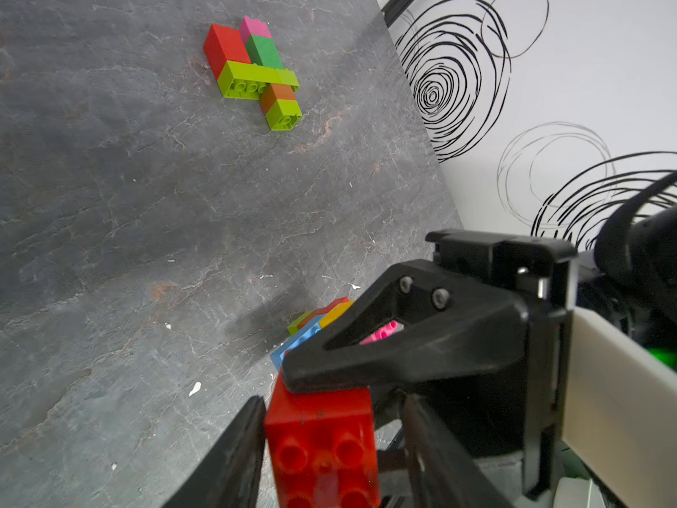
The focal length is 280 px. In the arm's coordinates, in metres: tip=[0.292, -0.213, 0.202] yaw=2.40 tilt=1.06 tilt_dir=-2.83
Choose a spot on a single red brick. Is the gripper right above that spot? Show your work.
Single red brick: pixel (321, 453)
Spot straight below the gripper: (335, 417)
Gap right in the image ~ -0.007 m
Gap up in the image ~ -0.008 m
Image right, in the arm's axes = (cos(yaw), sin(yaw)) = (cos(2.40), sin(2.40)) = (-0.737, 0.675)
Image up, in the arm's axes = (-sin(yaw), cos(yaw)) = (-0.675, -0.737)
Move = gap right * image right + gap up * image up = -0.007 * (-0.737, 0.675) + (-0.008) * (-0.675, -0.737) = (0.011, 0.001) m
Target = tip + move = (0.292, -0.213) + (0.011, 0.001) = (0.303, -0.212) m
Length of the move = sqrt(0.011**2 + 0.001**2) = 0.011 m
Lined up (within 0.02 m)? 0.011 < 0.02, so yes
